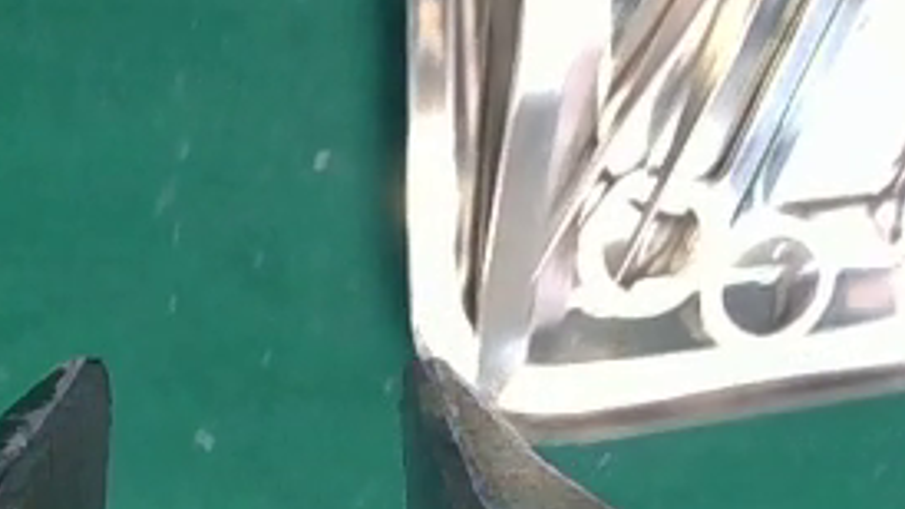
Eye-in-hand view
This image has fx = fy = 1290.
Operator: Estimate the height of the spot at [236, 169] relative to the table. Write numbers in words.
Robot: zero centimetres
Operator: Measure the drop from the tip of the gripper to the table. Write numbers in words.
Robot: seven centimetres
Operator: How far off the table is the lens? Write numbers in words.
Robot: twenty-one centimetres
